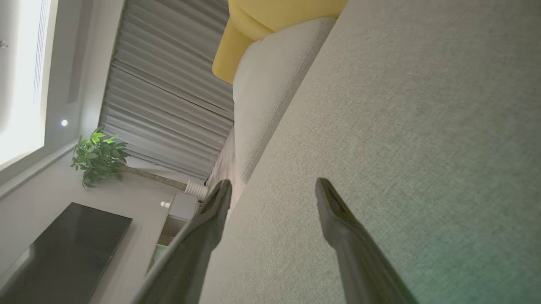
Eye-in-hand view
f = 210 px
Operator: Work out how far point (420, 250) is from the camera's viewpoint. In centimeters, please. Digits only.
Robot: 11.9
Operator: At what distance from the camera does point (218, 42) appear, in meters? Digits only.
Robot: 3.161
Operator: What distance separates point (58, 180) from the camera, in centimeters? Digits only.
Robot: 268.8
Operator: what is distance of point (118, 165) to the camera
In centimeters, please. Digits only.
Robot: 314.9
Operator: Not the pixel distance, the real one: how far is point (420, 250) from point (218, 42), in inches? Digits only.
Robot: 147.0
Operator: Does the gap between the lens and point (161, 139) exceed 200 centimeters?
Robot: Yes
